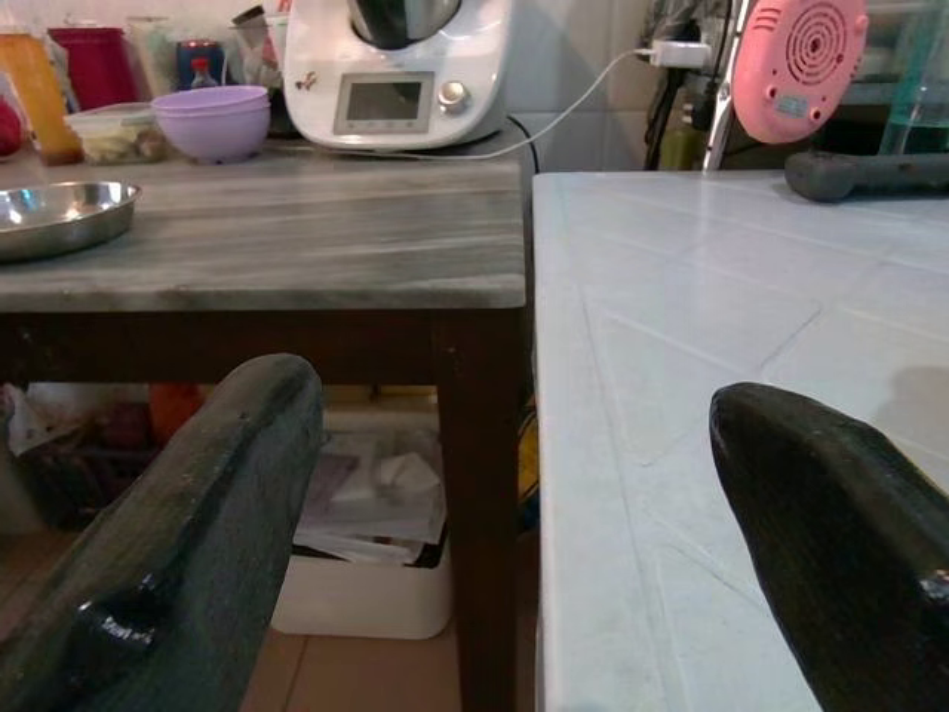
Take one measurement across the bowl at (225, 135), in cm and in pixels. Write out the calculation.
Real span ≈ 11.8 cm
Edge pixels: (168, 139), (265, 133)
Span in the image = sqrt((265 - 168)^2 + (139 - 133)^2) = 97 px
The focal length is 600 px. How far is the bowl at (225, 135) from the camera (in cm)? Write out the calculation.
Distance = focal length * real span / span in the image = 600 * 11.8 / 97 = 73.0 cm
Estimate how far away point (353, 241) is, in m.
0.473
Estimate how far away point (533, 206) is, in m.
0.570
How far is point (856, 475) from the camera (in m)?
0.068
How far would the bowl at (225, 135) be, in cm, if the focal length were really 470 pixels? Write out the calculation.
Distance = focal length * real span / span in the image = 470 * 11.8 / 97 = 57.2 cm
